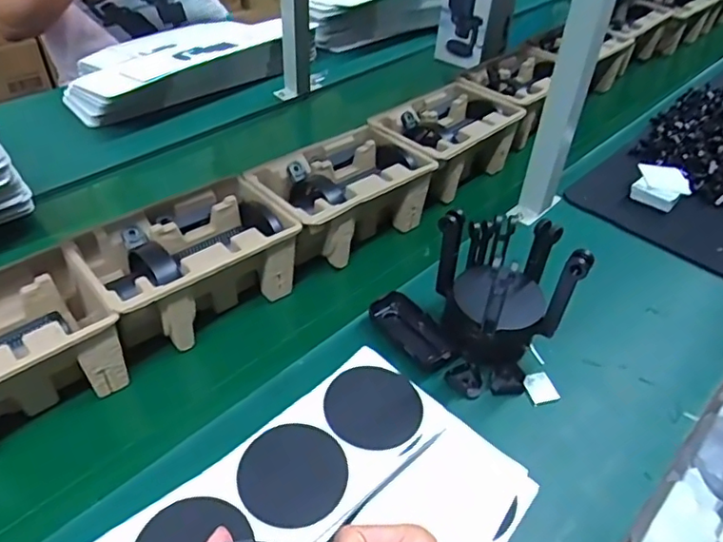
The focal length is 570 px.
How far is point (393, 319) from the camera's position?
0.665 meters

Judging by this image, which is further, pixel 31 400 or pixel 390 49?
pixel 390 49

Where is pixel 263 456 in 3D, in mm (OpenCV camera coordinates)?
(-88, 166, 504)

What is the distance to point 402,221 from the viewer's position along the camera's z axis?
0.813 m

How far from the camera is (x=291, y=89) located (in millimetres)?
1129

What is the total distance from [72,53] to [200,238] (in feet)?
3.394

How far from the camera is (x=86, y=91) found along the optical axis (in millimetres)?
1014

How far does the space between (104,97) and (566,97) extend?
29.40 inches

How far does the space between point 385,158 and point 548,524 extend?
1.653ft

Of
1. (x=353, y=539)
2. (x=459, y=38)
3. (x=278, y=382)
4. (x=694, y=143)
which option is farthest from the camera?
(x=459, y=38)

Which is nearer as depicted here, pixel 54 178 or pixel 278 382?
pixel 278 382

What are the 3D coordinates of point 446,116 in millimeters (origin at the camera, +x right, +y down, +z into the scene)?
(139, -253, 928)

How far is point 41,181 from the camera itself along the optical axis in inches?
43.77

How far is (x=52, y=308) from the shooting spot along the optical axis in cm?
57.9

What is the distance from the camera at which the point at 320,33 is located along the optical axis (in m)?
1.296

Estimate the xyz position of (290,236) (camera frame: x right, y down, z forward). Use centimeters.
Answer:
(-8.2, -4.0, 65.1)

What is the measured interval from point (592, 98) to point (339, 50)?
582mm

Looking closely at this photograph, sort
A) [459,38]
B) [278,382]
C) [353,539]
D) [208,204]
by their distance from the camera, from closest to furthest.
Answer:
[353,539] → [278,382] → [208,204] → [459,38]

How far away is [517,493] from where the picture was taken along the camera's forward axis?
524 mm

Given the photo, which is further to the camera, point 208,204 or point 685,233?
point 685,233

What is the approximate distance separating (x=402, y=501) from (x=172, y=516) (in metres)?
0.205

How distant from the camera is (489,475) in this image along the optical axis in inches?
21.11

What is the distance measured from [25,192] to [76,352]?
1.185 ft
